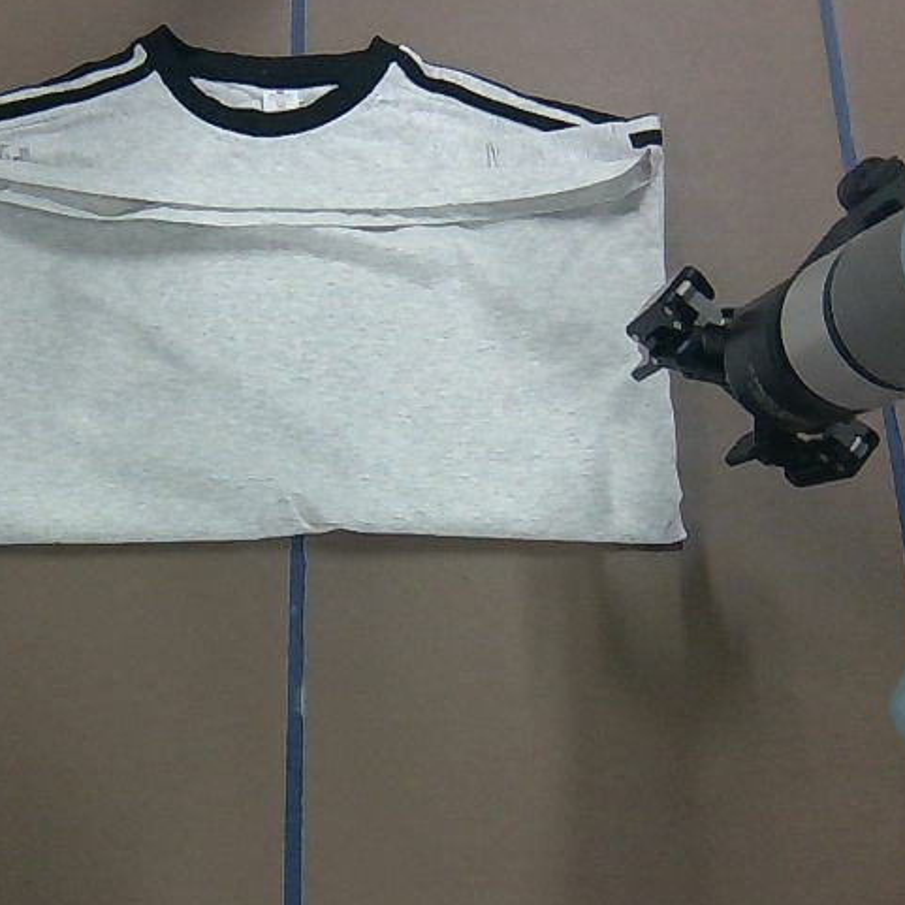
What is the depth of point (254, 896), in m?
0.768
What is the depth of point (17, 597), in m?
0.833
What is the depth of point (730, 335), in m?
0.680
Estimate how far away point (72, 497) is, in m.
0.850
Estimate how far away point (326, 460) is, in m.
0.858
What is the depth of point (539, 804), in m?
0.790
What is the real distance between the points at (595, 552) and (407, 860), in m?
0.231
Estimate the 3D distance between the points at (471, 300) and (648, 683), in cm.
28.4
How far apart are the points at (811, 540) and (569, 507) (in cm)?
16.3
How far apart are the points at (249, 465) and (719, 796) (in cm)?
35.4
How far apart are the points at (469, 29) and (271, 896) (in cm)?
64.3
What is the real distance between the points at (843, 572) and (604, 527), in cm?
15.7
